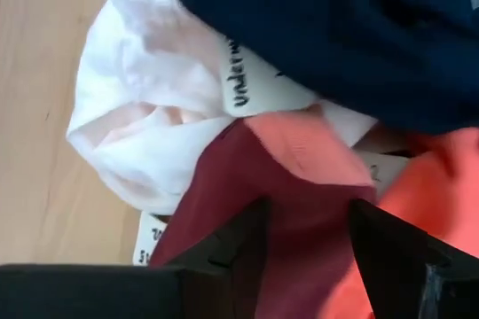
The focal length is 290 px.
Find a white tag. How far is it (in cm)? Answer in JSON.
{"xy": [260, 91], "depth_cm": 10.4}
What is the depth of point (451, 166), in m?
0.117
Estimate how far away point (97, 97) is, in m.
0.109
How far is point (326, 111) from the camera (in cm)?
11.3
